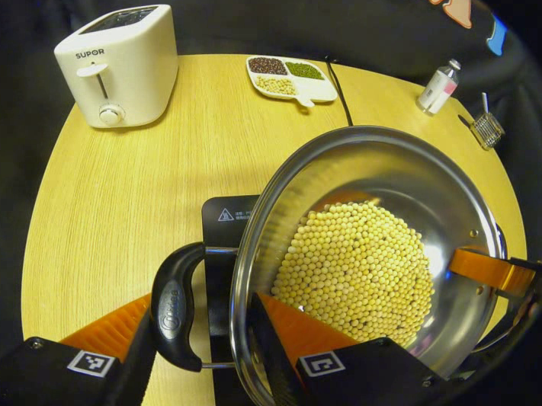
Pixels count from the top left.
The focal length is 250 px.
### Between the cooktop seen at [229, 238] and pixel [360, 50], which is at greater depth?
pixel [360, 50]

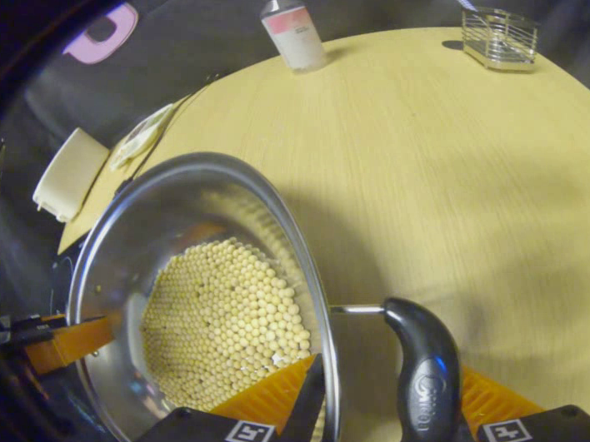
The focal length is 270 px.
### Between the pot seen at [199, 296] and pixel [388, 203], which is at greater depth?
the pot seen at [199, 296]

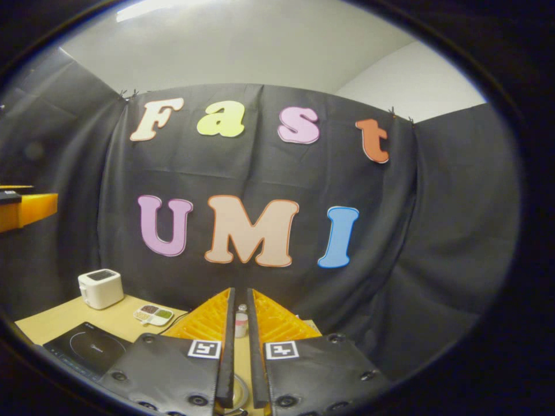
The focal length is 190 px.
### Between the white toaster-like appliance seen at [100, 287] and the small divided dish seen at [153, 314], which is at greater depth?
the small divided dish

